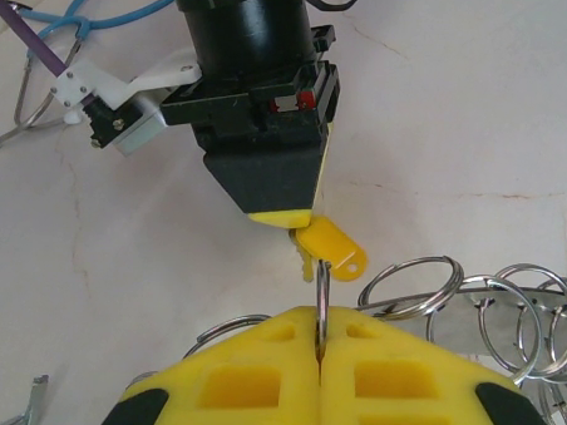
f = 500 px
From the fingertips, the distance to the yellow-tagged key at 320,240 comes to 17.3 centimetres.
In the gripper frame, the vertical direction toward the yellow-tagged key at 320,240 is down.
